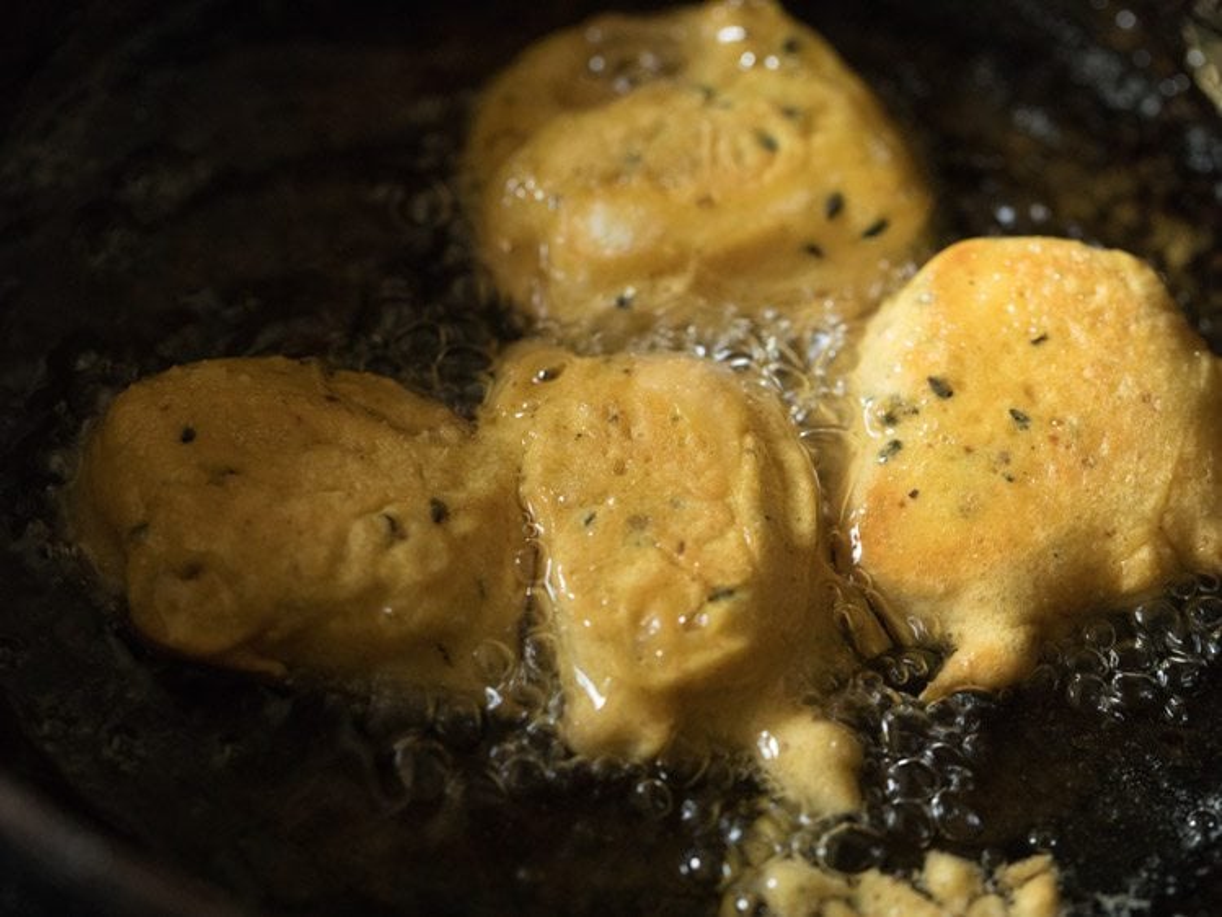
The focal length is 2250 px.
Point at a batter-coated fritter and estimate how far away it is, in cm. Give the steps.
Pixel: (677, 562)
Edge pixels: (566, 353), (808, 803)
Size in pixels = √((808 − 566)² + (803 − 353)²) = 511 px
Real size ≈ 7.0 cm
Depth = focal length × real size / size in pixels = 2250 × 7.0 / 511 = 30.8 cm
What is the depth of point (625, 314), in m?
0.347
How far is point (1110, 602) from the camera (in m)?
0.322
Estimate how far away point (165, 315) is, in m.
0.351
